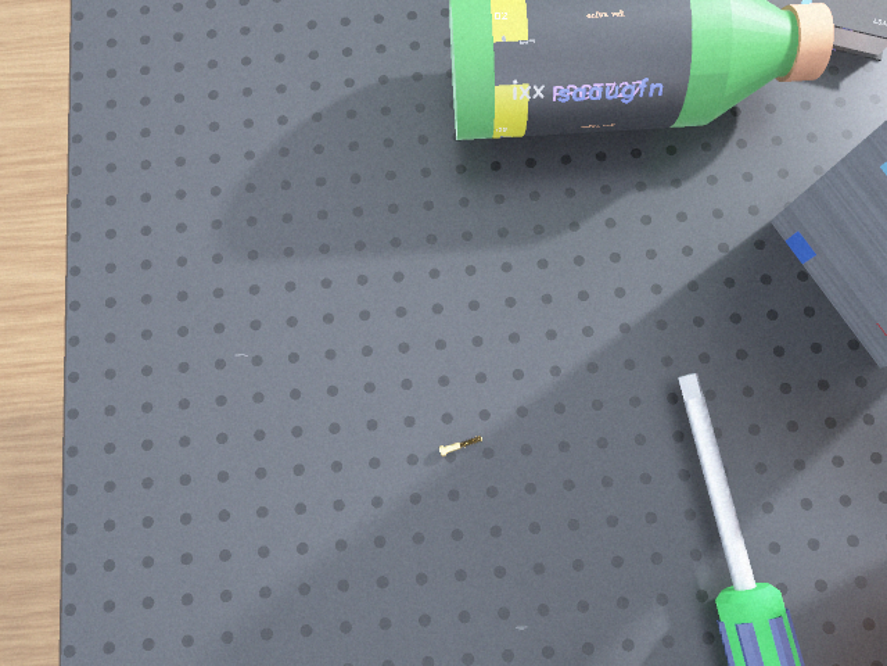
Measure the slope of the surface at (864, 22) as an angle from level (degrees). 0
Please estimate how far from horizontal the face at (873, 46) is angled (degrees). 89
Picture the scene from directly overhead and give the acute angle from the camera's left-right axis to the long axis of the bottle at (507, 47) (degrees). 3
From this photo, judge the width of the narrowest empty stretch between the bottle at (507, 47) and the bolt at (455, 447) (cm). 12.4
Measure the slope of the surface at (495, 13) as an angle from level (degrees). 3
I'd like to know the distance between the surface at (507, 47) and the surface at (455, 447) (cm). 15.8
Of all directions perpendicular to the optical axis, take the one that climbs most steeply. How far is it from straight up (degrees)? 78
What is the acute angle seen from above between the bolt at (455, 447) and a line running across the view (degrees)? 18
